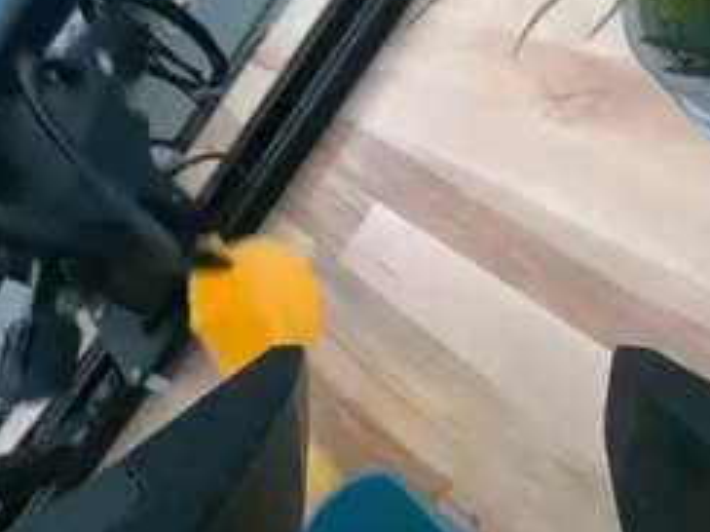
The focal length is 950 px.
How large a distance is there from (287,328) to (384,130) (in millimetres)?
182

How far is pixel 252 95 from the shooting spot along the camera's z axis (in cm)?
78.9

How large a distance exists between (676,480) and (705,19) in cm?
21.5

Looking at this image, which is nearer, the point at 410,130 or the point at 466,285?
the point at 466,285

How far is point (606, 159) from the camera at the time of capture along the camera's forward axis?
47.6 centimetres

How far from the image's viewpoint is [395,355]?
522mm

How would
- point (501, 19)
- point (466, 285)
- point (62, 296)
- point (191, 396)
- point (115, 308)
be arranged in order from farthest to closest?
point (115, 308) → point (191, 396) → point (501, 19) → point (466, 285) → point (62, 296)

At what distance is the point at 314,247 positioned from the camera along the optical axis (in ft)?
2.067

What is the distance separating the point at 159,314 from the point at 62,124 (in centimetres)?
29.6

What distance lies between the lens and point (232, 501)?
0.071 m

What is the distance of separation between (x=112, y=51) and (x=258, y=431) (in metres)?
0.410

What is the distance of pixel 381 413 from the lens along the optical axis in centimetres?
51.0

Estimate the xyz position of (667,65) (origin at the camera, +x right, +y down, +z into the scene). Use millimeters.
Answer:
(97, -62, 291)

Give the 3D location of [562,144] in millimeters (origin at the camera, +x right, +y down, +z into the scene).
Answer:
(111, -65, 503)

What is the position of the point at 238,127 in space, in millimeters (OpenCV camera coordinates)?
(-95, -113, 769)

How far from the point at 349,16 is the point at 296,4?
0.115 metres

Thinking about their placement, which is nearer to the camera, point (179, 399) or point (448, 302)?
point (448, 302)

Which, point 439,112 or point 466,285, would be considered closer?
point 466,285

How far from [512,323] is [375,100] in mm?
242

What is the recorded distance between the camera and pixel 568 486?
0.406m

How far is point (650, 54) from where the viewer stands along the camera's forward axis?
0.980 feet

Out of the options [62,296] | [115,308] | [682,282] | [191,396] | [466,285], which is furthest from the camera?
[115,308]

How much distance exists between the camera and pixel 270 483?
83 millimetres
